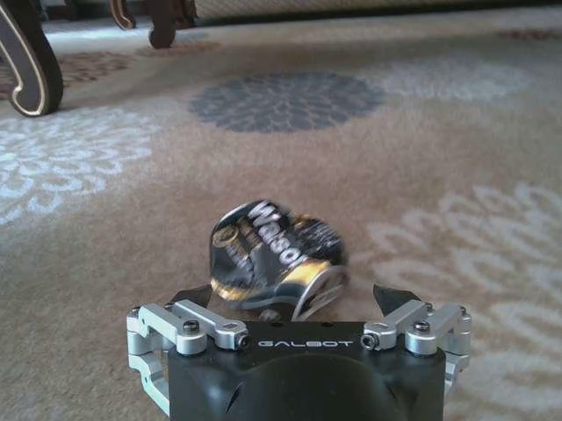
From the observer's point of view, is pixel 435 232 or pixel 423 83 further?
pixel 423 83

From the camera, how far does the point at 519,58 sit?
78.6cm

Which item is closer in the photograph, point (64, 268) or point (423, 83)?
point (64, 268)

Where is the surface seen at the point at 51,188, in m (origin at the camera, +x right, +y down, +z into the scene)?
(-0.281, -0.031, 0.423)

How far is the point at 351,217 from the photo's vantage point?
336 mm

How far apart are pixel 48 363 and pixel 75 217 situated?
7.15 inches

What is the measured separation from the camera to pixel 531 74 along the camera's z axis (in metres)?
0.68

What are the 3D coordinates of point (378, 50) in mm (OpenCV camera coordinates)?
(284, -459, 959)

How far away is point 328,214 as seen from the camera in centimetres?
34.2

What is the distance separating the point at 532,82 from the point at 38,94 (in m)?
0.93

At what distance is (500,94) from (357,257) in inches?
19.99

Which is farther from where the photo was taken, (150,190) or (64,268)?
(150,190)

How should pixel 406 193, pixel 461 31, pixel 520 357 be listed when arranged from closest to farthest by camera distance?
pixel 520 357 → pixel 406 193 → pixel 461 31

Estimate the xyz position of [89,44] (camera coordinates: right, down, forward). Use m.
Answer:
(-0.761, -0.687, 1.377)

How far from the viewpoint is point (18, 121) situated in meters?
0.65

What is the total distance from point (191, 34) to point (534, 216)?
148.1 cm

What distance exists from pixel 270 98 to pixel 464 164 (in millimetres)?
380

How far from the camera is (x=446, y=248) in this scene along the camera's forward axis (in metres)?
0.29

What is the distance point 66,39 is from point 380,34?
136.8cm

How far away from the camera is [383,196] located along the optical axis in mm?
362

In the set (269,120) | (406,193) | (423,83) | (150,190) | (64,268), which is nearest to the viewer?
(64,268)

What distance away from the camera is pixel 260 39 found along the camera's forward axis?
1.25 m

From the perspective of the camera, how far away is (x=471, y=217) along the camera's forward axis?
32.4cm
